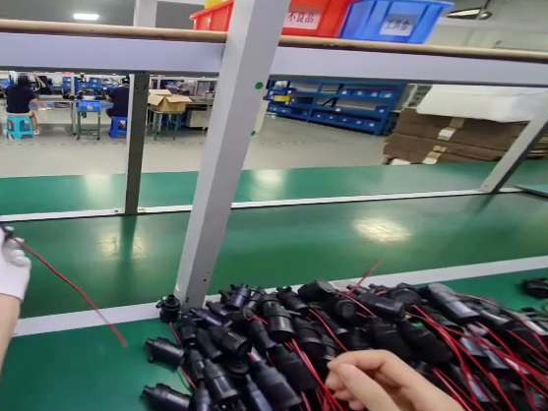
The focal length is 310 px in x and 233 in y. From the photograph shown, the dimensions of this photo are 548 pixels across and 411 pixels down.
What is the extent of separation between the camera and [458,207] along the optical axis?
6.342ft

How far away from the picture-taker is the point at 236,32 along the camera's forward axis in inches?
13.21

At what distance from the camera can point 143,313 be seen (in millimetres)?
506

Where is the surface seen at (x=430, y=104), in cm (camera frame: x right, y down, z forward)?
(112.8, -108.7, 326.6)

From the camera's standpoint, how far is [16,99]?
10.031ft

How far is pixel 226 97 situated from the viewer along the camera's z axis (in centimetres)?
36.6

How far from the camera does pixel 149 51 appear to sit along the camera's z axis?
0.343 meters

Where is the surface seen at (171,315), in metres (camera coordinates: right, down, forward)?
(-0.165, 0.258, 0.551)

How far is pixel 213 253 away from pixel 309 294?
0.187m

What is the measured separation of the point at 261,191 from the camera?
7193mm

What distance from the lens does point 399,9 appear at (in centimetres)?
47.4

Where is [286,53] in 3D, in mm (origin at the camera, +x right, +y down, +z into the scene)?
(25, -338, 568)

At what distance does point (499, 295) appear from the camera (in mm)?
1015
